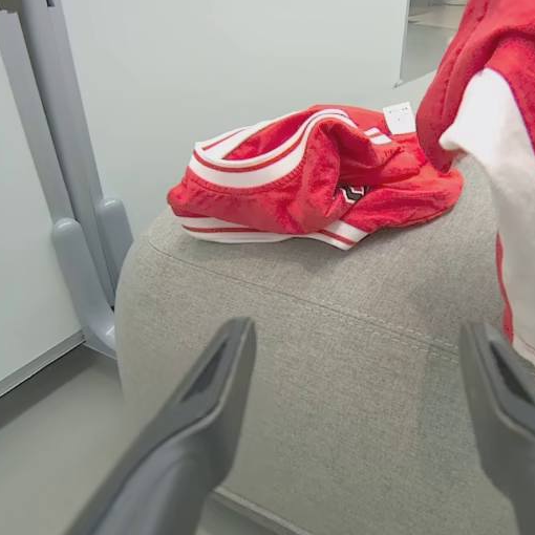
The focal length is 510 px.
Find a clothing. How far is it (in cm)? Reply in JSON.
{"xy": [311, 174], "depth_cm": 31.8}
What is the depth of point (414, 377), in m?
0.316
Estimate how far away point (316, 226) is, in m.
0.337
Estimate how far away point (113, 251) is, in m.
0.689
